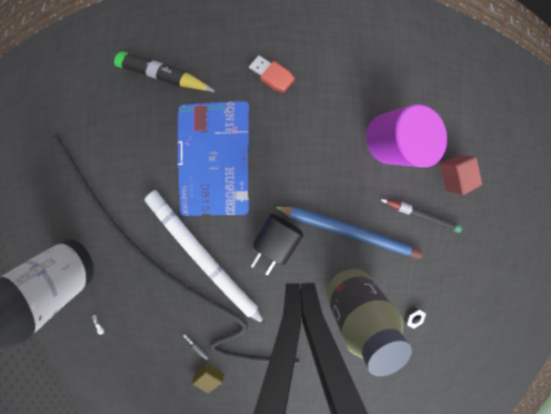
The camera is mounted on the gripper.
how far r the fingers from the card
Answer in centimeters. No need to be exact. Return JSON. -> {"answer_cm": 11}
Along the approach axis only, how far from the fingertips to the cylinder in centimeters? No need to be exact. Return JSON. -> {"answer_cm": 4}
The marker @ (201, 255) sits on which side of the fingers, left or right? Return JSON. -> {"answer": "left"}
